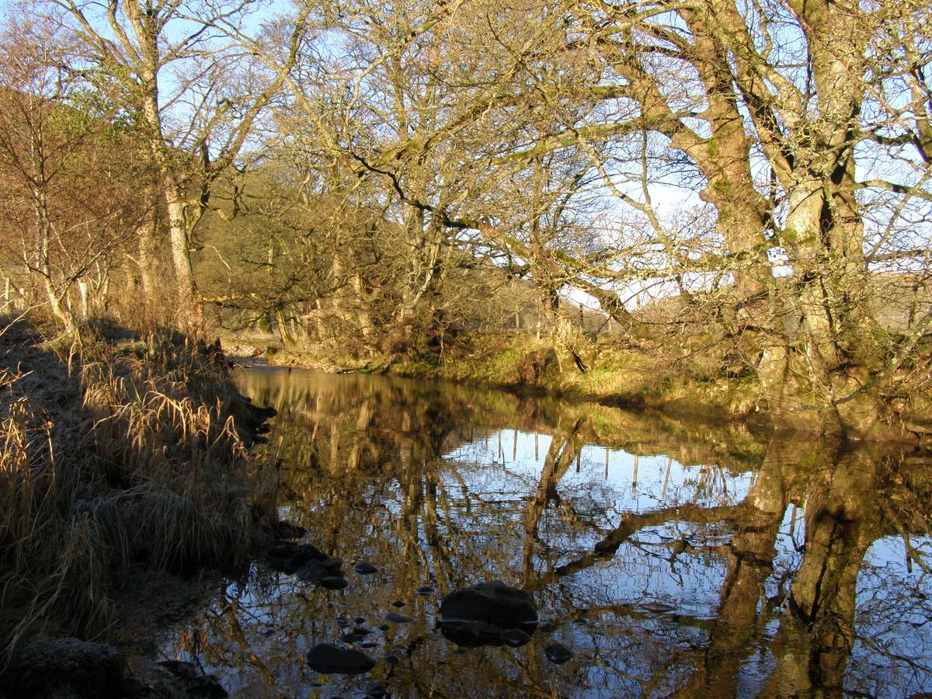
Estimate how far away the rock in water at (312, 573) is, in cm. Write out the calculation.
Edges: (300, 579), (320, 560)
Actual size: about 19.6 cm
Size in the image = sqrt((320 - 300)^2 + (579 - 560)^2) = 28 px
Focal length: about 750 px
Distance from the camera = focal length * actual size / size in the image = 750 * 19.6 / 28 = 525.0 cm
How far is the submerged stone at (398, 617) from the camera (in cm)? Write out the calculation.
Edges: (385, 614), (411, 621)
Actual size: about 16.3 cm
Size in the image = sqrt((411 - 385)^2 + (621 - 614)^2) = 27 px
Distance from the camera = focal length * actual size / size in the image = 750 * 16.3 / 27 = 452.8 cm
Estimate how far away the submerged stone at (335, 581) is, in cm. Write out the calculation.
Edges: (319, 582), (348, 582)
Actual size: about 19.2 cm
Size in the image = 348 - 319 = 29 px
Distance from the camera = focal length * actual size / size in the image = 750 * 19.2 / 29 = 496.6 cm
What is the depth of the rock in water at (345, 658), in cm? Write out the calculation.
Edges: (306, 659), (374, 660)
Actual size: about 36.4 cm
Size in the image = sqrt((374 - 306)^2 + (660 - 659)^2) = 68 px
Distance from the camera = focal length * actual size / size in the image = 750 * 36.4 / 68 = 401.5 cm
